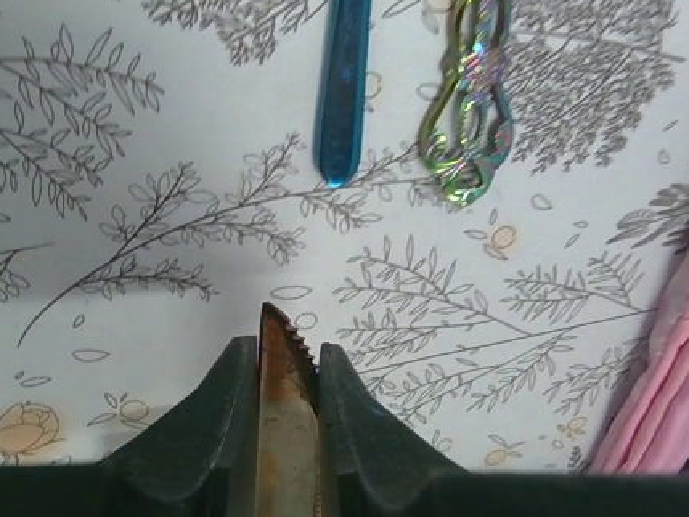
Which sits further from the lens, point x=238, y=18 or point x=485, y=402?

point x=485, y=402

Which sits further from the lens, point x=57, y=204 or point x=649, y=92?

point x=649, y=92

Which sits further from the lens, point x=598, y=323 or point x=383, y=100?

point x=598, y=323

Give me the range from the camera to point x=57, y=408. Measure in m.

Maybe 0.165 m.

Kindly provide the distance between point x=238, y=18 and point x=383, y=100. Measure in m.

~0.040 m

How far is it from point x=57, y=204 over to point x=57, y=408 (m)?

About 0.061 m apart.

